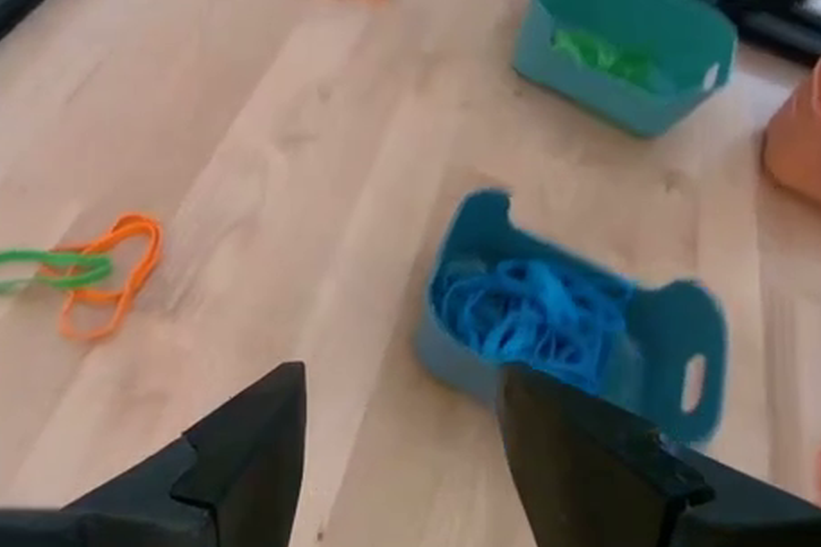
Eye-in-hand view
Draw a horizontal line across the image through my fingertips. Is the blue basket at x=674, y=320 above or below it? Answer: above
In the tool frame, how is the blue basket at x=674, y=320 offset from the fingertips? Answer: 6.8 in right / 2.7 in down / 8.1 in forward
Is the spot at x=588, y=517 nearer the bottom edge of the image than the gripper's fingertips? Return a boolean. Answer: true
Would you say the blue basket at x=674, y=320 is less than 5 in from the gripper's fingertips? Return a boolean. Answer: false
